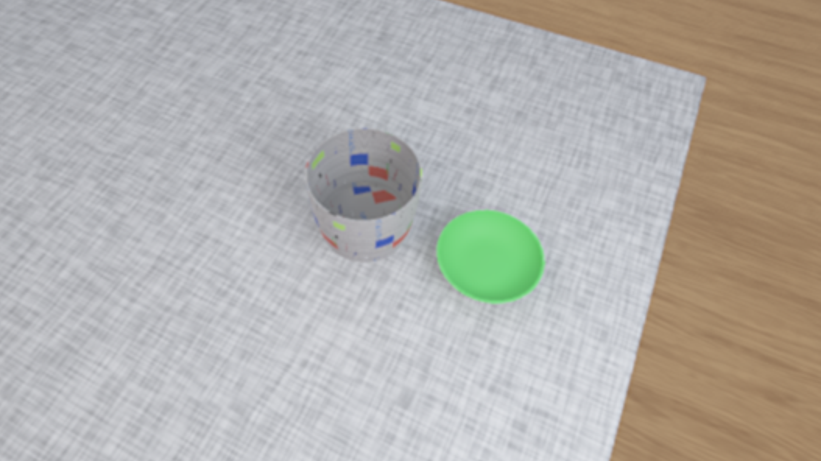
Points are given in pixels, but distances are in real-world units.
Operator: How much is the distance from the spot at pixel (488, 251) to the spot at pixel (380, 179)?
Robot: 159 millimetres
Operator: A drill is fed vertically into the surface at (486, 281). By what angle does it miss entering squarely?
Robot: 1 degree
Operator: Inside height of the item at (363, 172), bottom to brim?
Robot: 101 millimetres
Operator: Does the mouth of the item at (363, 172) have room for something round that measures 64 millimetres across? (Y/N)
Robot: Y
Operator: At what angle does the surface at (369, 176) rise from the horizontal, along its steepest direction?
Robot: 81 degrees
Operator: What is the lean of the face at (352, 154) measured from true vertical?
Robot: 4 degrees
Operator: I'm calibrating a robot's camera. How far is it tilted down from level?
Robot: 58 degrees
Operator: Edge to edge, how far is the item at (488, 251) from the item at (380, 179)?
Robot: 35 millimetres
